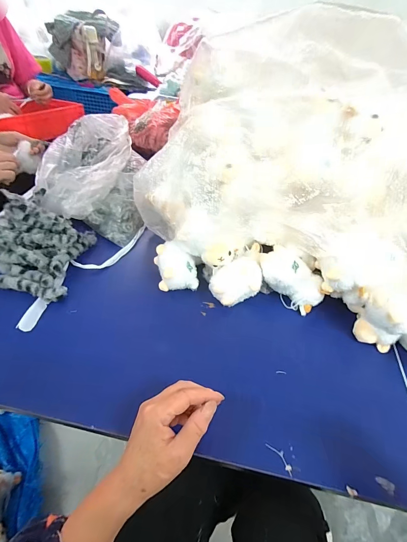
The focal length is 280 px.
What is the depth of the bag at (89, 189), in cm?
62.4
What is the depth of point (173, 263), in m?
0.455
